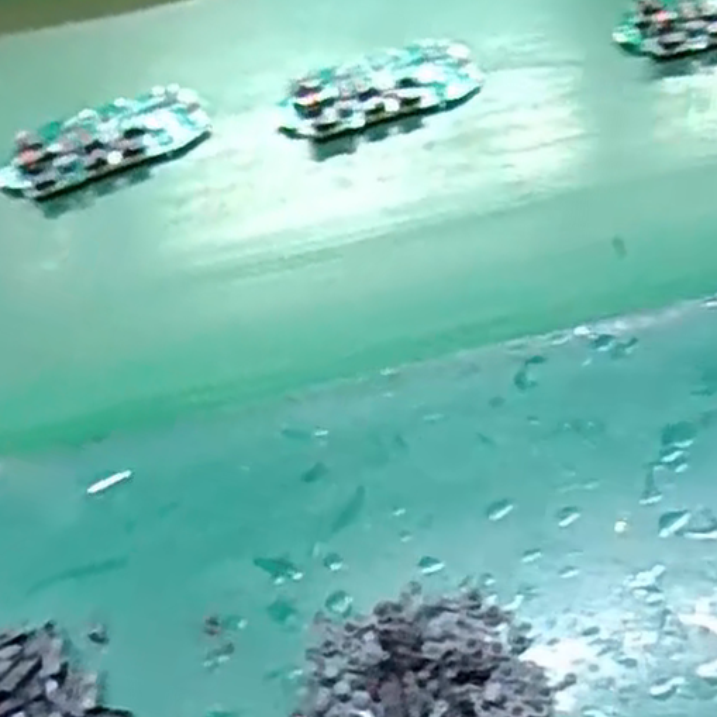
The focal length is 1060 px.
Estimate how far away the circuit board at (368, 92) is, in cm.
51.3
